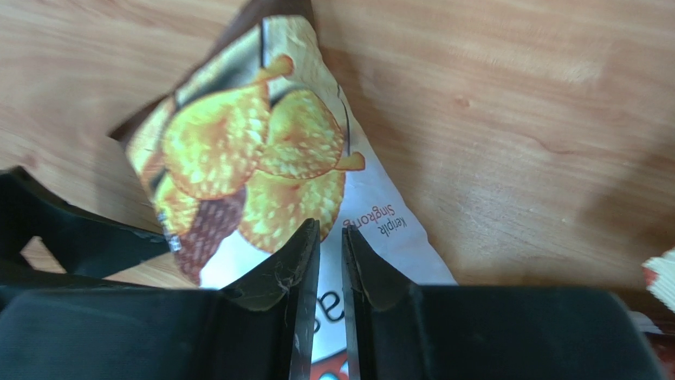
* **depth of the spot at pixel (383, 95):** 23cm
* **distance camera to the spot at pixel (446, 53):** 22cm
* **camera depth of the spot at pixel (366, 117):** 23cm
